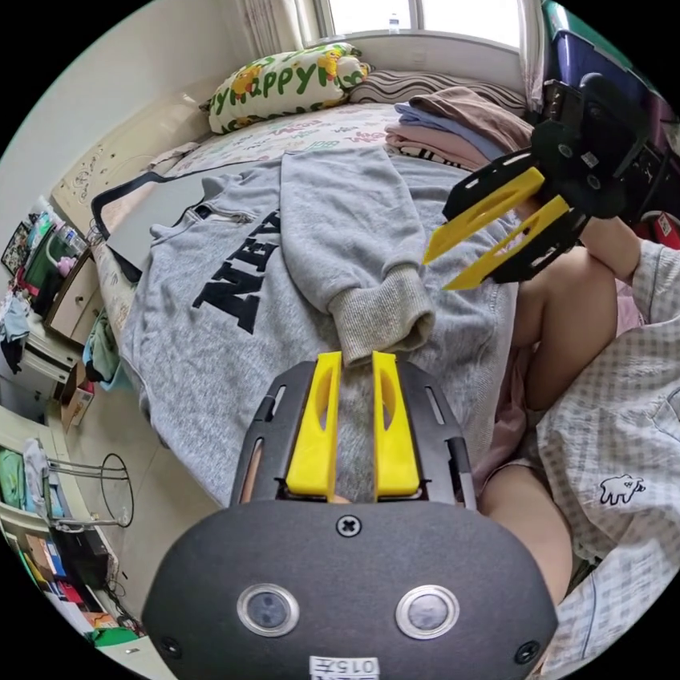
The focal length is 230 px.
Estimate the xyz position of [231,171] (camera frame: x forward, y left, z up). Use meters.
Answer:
(0.562, 0.357, 0.540)

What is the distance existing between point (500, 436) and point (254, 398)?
0.499 m

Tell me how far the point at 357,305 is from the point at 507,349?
177mm

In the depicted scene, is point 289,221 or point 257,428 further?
point 289,221

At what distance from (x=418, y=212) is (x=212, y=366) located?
0.345 metres

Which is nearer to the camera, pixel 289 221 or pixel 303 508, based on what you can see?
pixel 303 508

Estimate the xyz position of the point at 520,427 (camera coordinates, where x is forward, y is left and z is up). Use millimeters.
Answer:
(384, -406, -195)

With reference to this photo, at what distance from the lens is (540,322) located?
0.373 meters

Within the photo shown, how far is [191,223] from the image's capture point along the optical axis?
1.310ft

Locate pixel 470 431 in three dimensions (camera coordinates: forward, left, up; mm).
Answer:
(181, -123, -86)

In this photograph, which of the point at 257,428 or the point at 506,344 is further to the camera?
the point at 506,344

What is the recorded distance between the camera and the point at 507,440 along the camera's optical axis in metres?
0.387

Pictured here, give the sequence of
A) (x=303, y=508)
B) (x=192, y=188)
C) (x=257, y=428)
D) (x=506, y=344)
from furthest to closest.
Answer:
(x=192, y=188) > (x=506, y=344) > (x=257, y=428) > (x=303, y=508)

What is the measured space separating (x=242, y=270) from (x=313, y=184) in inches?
8.99

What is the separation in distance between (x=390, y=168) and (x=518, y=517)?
0.665 metres

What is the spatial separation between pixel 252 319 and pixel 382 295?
0.157 metres

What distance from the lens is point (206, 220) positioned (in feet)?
1.325

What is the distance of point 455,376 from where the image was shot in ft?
0.623

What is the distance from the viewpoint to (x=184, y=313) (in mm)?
292

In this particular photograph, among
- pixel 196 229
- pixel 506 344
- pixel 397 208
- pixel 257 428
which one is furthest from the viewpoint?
pixel 196 229

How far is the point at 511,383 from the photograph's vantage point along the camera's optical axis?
43.1 cm

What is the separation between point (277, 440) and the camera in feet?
0.238

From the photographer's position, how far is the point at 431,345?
0.646 feet
